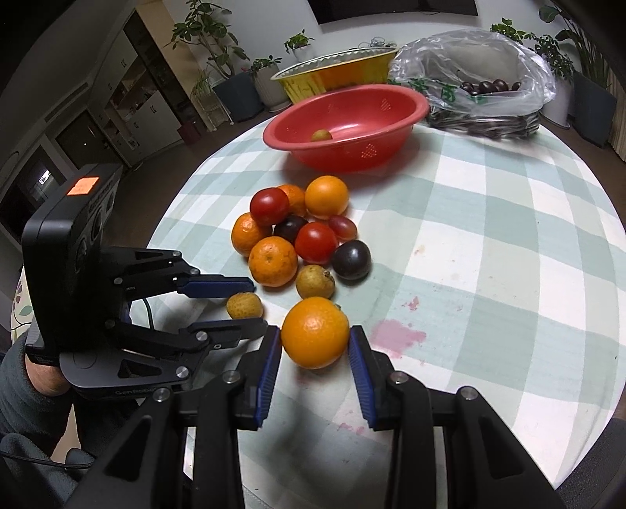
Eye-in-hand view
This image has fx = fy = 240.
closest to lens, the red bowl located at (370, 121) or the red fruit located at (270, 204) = the red fruit
